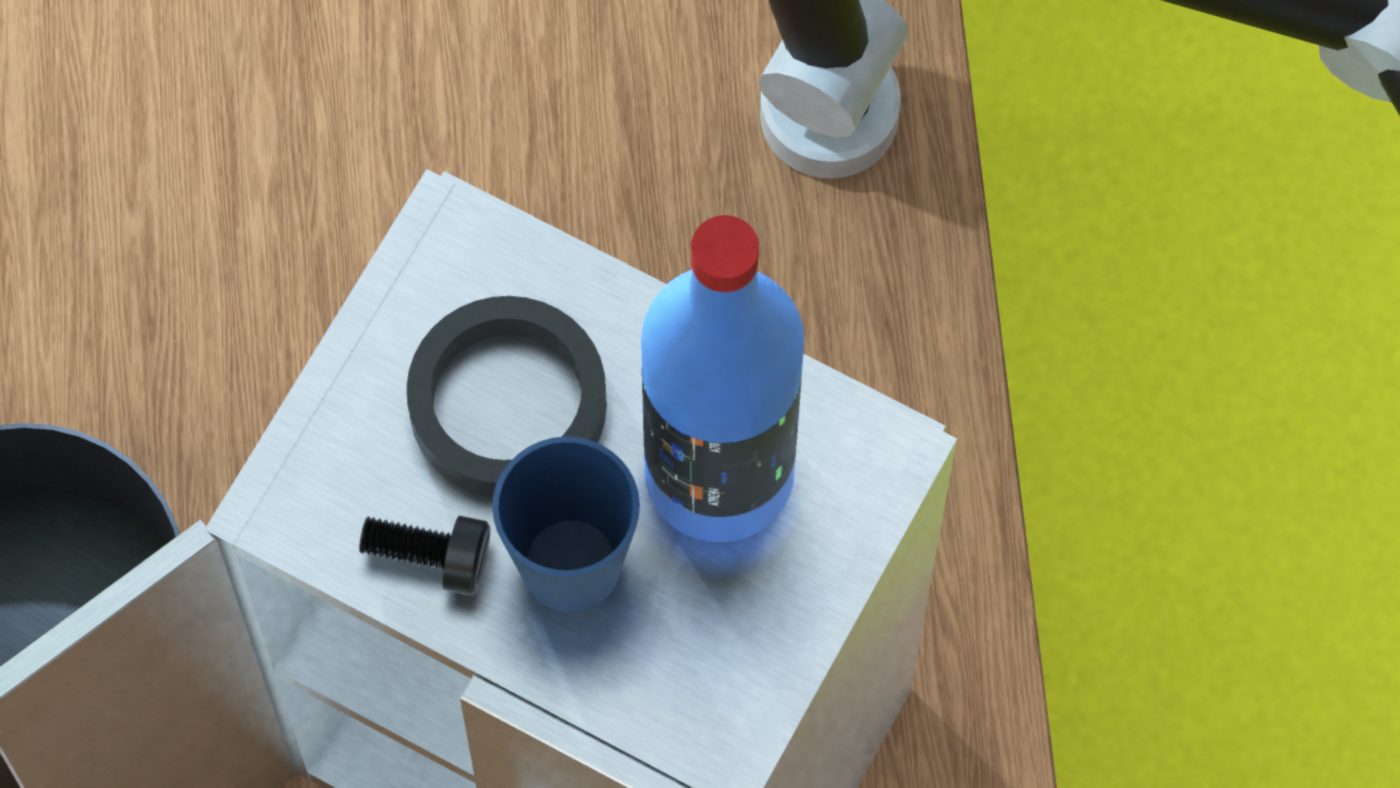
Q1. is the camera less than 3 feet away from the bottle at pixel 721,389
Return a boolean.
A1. false

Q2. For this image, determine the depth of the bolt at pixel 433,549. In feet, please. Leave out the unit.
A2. 6.8

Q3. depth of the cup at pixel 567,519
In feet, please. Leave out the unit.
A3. 6.9

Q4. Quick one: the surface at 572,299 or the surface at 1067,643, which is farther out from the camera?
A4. surface at 1067,643

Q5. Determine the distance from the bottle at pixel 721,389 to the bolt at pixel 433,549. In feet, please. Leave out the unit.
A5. 0.7

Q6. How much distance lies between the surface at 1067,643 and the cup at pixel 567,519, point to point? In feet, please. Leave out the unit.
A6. 4.6

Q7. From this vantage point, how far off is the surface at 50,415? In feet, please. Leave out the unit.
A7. 8.6

